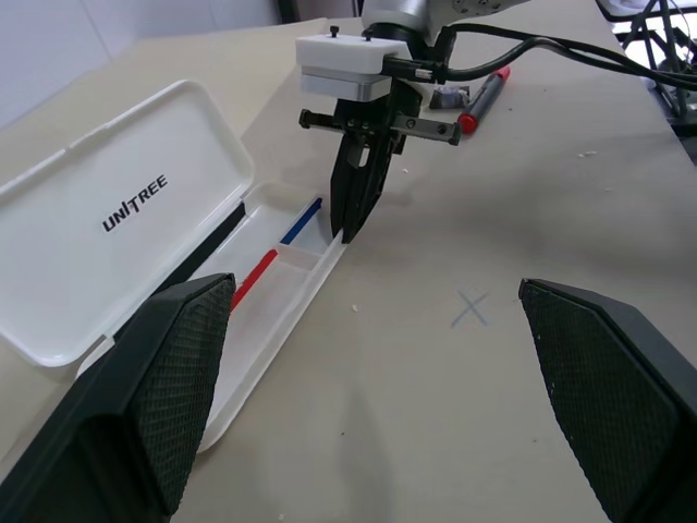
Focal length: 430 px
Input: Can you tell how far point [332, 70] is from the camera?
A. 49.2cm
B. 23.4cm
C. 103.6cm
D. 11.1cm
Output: B
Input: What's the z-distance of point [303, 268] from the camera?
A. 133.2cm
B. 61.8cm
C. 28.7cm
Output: C
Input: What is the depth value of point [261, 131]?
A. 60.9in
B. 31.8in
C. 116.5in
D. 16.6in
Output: D
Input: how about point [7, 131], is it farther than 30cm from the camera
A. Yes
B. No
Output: A
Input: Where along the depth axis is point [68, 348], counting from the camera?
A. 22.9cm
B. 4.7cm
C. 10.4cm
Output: A
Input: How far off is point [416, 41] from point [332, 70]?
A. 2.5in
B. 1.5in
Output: A
